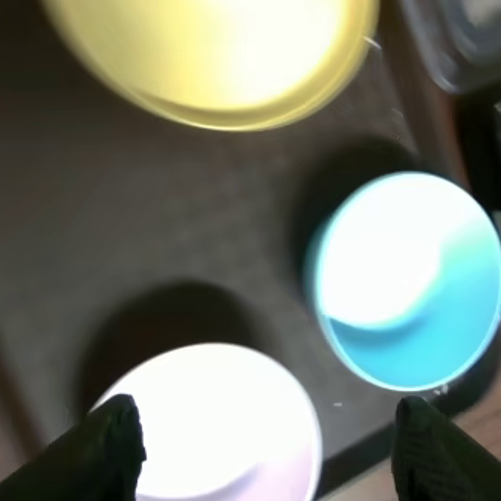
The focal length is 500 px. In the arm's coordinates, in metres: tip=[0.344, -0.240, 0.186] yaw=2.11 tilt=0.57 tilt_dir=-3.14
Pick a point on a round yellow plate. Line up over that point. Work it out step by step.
Round yellow plate: at (231, 49)
Where the gripper would land: (149, 317)
Error right in the image ≈ 0.042 m
Error up in the image ≈ 0.153 m
Image right, in the arm's axes = (cos(yaw), sin(yaw)) = (cos(2.11), sin(2.11)) = (-0.513, 0.858)
Image up, in the arm's axes = (-sin(yaw), cos(yaw)) = (-0.858, -0.513)
Move = error right × image right + error up × image up = 0.042 × (-0.513, 0.858) + 0.153 × (-0.858, -0.513) = (-0.153, -0.042) m
Target = tip + move = (0.344, -0.240) + (-0.153, -0.042) = (0.191, -0.282) m
Length of the move = √((-0.153)² + (-0.042)²) = 0.159 m
Lined up before moving (within 0.02 m)? 0.159 ≥ 0.02, so no
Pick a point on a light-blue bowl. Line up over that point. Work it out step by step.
Light-blue bowl: at (411, 353)
Where the gripper would land: (149, 317)
Error right in the image ≈ 0.156 m
Error up in the image ≈ -0.023 m
Image right, in the arm's axes = (cos(yaw), sin(yaw)) = (cos(2.11), sin(2.11)) = (-0.513, 0.858)
Image up, in the arm's axes = (-sin(yaw), cos(yaw)) = (-0.858, -0.513)
Move = error right × image right + error up × image up = 0.156 × (-0.513, 0.858) + (-0.023) × (-0.858, -0.513) = (-0.060, 0.146) m
Target = tip + move = (0.344, -0.240) + (-0.060, 0.146) = (0.284, -0.094) m
Length of the move = √((-0.060)² + 0.146²) = 0.158 m
Lined up before moving (within 0.02 m)? 0.158 ≥ 0.02, so no
